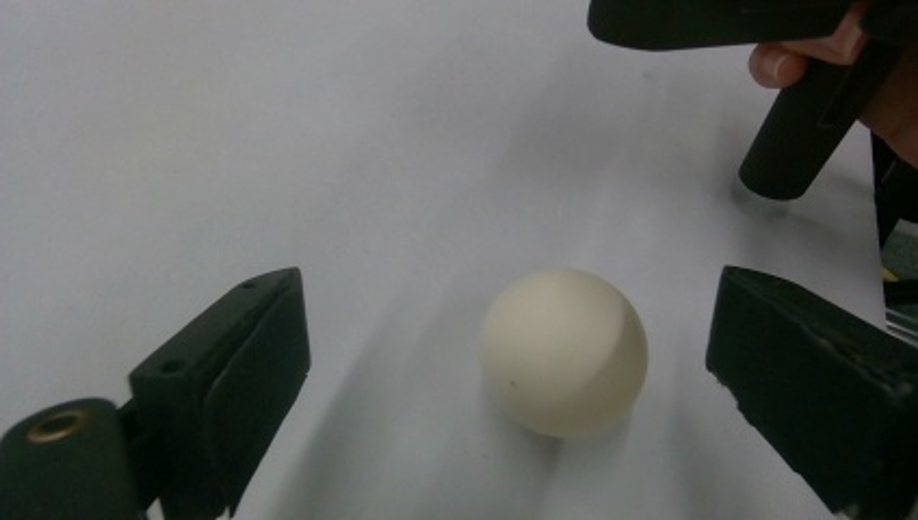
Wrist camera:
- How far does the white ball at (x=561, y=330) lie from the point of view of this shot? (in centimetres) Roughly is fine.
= 10
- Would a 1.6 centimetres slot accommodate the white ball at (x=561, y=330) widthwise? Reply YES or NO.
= NO
